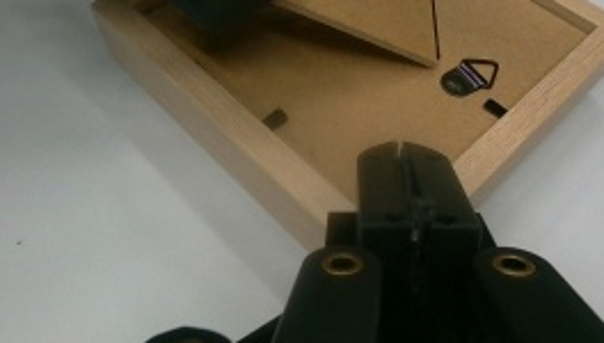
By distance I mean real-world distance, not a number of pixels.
Input: Any idea how far the spot at x=24, y=220 is from the spot at x=447, y=298? Reply in plain English.
Output: Just about 0.126 m.
Input: How far into the scene is the spot at x=447, y=298, counting from the camera? Reply in plain English.
Output: Approximately 0.073 m.
Input: How far is the spot at x=380, y=261 located from the spot at x=30, y=17? Reply in plain English.
Output: Roughly 0.183 m in a straight line.
Input: How far back from the lens is the spot at x=245, y=204? Reply in plain English.
Output: Somewhere near 0.150 m.
Input: Tell me the distance from the viewpoint to the spot at x=24, y=220. Reply in plain English.
Output: Roughly 0.149 m.
Input: From this vantage point, how far off is the spot at x=229, y=133? Reply in plain English.
Output: Looks like 0.127 m.
Input: distance from camera to the spot at x=193, y=10? Reply in plain English.
Output: Approximately 0.117 m.
